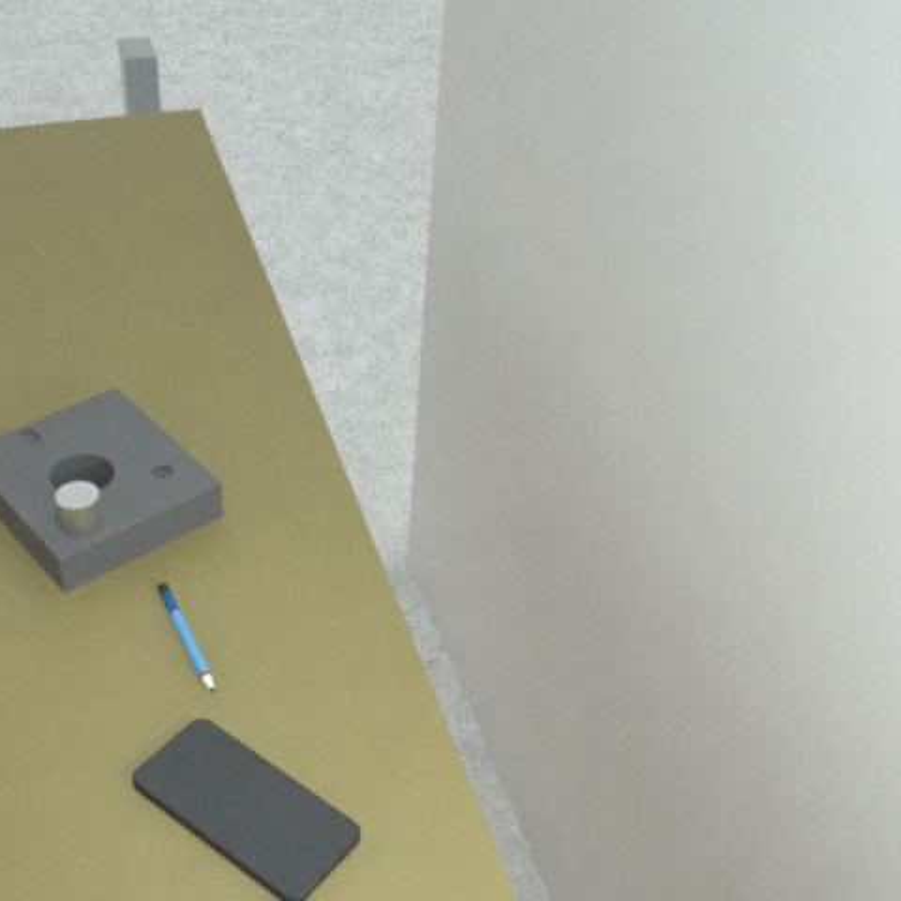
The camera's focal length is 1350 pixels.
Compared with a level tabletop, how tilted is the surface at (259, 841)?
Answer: 0 degrees.
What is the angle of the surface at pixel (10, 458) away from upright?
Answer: 90 degrees.
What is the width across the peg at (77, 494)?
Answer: 0.03 metres.
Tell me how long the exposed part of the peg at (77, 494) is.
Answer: 0.03 metres.
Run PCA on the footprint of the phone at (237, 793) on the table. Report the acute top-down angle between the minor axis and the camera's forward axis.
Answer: 36 degrees.
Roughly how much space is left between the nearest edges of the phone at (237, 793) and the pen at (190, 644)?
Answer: 0.03 metres.
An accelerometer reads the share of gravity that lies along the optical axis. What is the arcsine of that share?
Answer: 39 degrees.
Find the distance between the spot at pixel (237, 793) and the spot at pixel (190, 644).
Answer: 0.14 metres.
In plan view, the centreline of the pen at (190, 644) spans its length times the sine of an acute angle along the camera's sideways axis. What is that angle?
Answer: 31 degrees.
